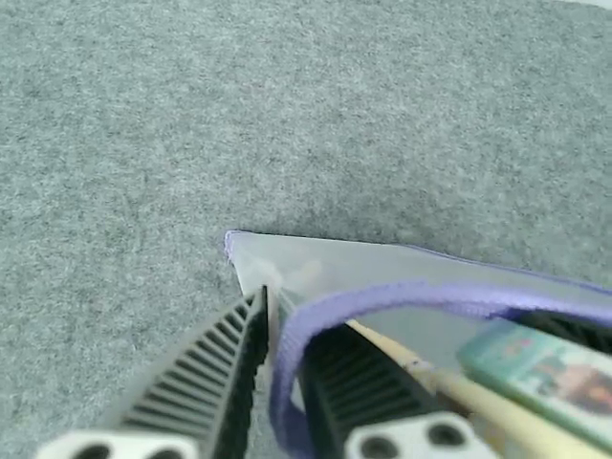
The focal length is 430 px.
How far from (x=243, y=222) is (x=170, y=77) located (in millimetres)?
128

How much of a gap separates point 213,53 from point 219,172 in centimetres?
10.4

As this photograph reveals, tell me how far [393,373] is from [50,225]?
26.6 centimetres

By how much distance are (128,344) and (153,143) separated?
0.458ft

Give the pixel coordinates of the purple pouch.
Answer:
[402, 277]

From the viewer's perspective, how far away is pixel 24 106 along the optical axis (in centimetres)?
30.4

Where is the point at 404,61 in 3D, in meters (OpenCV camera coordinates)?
(0.086, -0.144, 0.373)

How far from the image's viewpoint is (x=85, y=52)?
325mm

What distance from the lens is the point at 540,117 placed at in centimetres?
37.7

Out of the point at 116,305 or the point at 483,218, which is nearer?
the point at 116,305

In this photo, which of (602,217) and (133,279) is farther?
(602,217)

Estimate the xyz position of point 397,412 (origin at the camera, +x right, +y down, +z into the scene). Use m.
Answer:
(0.017, 0.034, 0.081)

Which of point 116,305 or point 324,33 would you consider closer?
point 116,305

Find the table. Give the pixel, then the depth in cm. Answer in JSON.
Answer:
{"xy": [287, 116], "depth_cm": 33.7}

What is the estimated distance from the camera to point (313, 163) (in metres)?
0.327

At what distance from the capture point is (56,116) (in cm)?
30.6

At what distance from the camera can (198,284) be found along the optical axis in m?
0.285

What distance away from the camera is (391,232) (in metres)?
0.319

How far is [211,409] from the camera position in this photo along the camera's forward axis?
83mm
